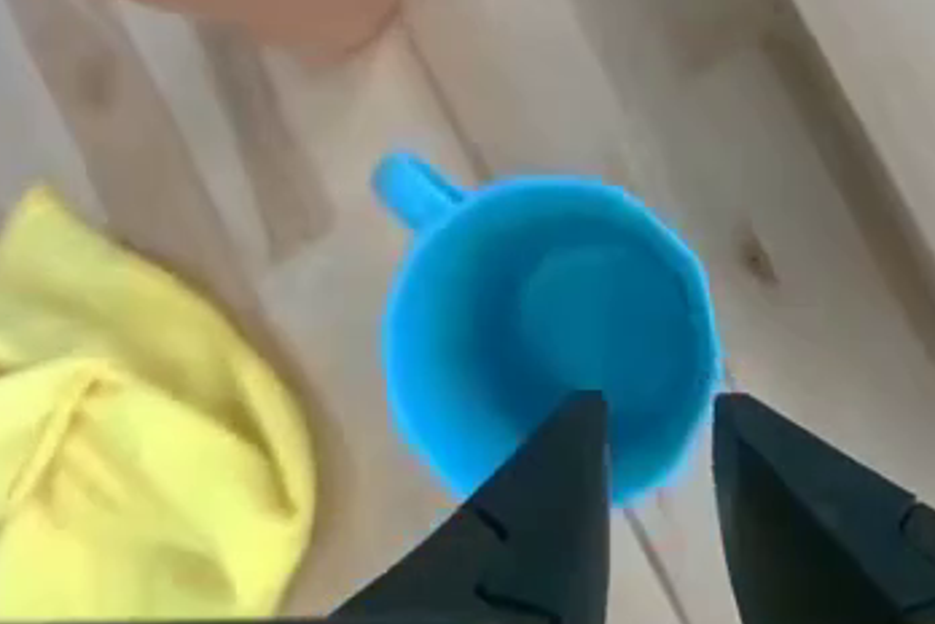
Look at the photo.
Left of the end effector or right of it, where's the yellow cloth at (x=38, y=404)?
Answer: left
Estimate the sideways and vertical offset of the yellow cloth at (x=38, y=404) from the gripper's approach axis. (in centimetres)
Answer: left: 20.4 cm, down: 9.0 cm
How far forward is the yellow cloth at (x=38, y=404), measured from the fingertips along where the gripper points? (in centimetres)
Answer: around 17.2 cm
